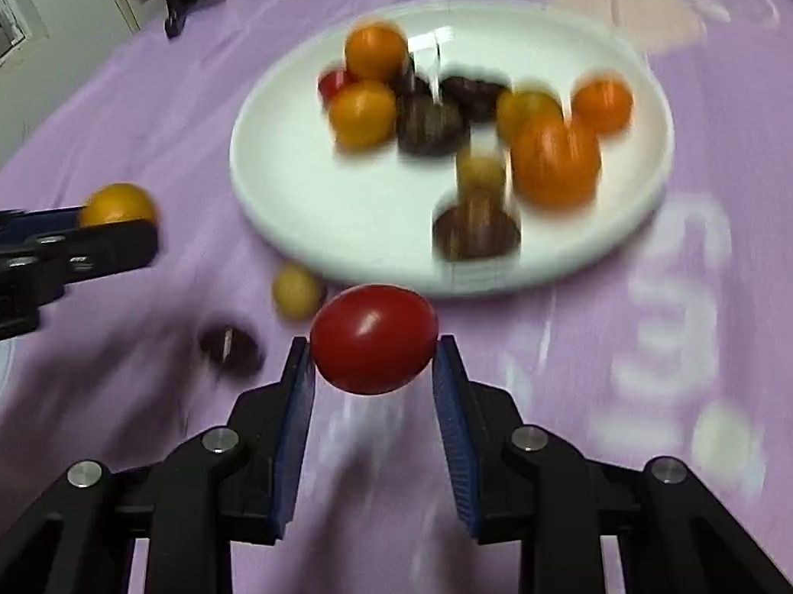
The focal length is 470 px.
the red tomato located at (373, 338), width
Report lengths in centimeters. Format: JSON -> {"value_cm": 3.2}
